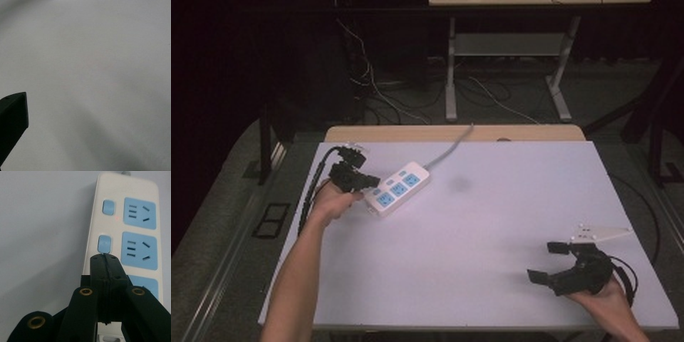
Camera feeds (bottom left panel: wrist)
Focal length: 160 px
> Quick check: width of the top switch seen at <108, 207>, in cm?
1 centimeter
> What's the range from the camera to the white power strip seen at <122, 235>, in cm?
15 centimeters
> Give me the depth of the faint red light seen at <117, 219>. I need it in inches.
6 inches
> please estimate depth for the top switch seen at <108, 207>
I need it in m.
0.15 meters
